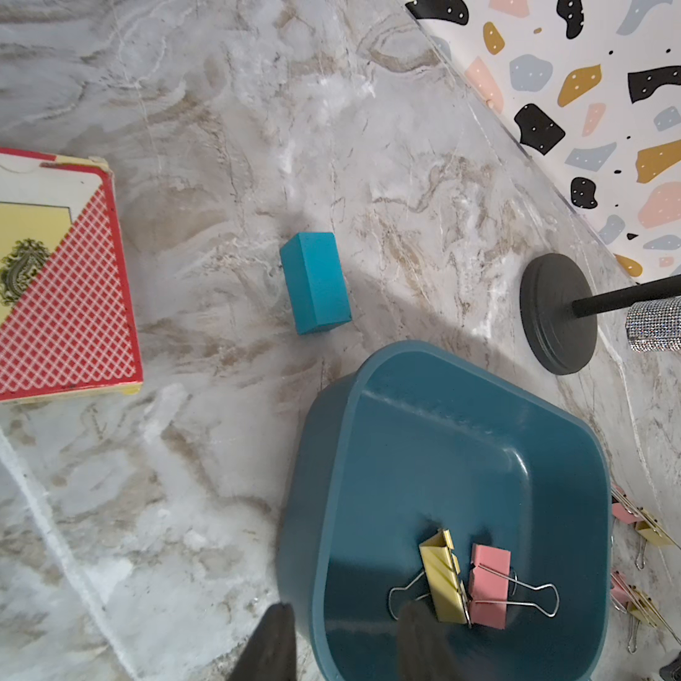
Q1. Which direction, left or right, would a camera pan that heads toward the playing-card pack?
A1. Left.

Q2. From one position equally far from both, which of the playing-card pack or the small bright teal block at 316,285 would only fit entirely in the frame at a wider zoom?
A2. The playing-card pack.

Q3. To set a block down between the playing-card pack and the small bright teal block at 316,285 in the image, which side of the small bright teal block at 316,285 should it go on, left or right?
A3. Left.

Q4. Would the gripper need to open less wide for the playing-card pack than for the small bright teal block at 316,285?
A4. No.

